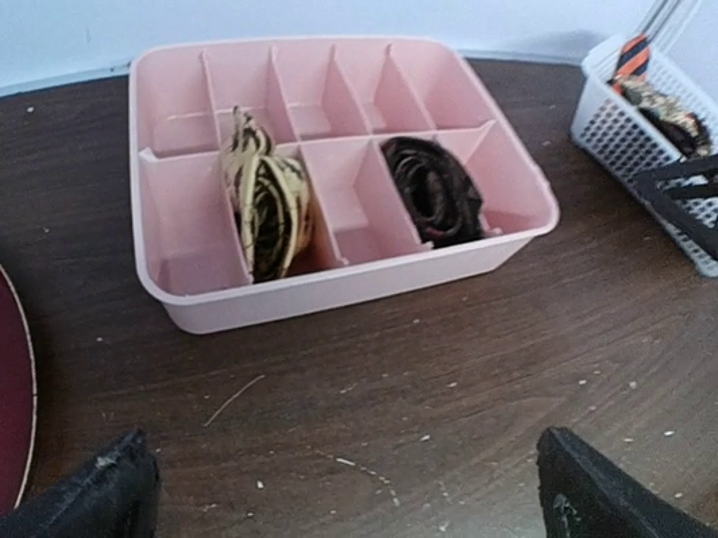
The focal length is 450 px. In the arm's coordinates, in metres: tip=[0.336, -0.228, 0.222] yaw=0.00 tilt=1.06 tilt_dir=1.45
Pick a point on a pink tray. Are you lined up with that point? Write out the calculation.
Pink tray: pixel (328, 96)
Going straight down, the gripper lands at: (281, 486)
Gap right in the picture ~ 0.015 m
Gap up in the picture ~ 0.337 m
Picture right, in the arm's axes = (cos(yaw), sin(yaw)) = (cos(0.00), sin(0.00)) = (1.000, 0.000)
Picture up, in the arm's axes = (-sin(yaw), cos(yaw)) = (0.000, 1.000)
Move = gap right * picture right + gap up * picture up = 0.015 * (1.000, 0.000) + 0.337 * (0.000, 1.000) = (0.015, 0.337) m
Goal = tip + move = (0.336, -0.228) + (0.015, 0.337) = (0.351, 0.109) m
Distance to move = sqrt(0.015**2 + 0.337**2) = 0.337 m
Lined up (within 0.02 m)? 0.337 >= 0.02, so no
